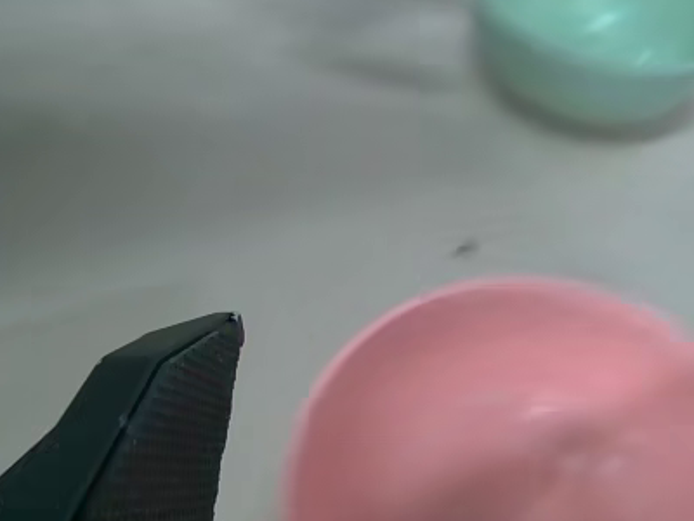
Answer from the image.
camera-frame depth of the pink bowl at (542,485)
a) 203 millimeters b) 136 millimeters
a)
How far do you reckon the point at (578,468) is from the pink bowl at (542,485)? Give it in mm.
13 millimeters
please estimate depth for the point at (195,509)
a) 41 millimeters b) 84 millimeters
b)
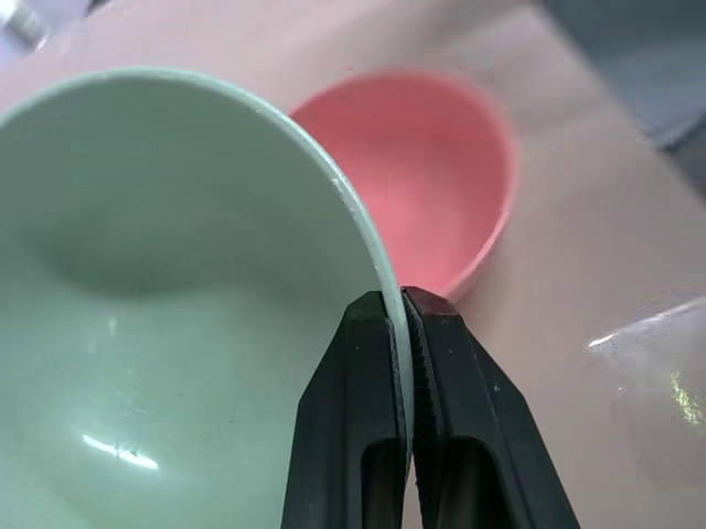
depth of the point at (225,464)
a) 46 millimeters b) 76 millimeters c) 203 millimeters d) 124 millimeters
d)
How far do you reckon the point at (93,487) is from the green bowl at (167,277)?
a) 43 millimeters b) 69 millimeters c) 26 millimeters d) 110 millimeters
b)
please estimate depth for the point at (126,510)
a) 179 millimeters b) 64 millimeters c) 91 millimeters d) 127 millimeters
d)
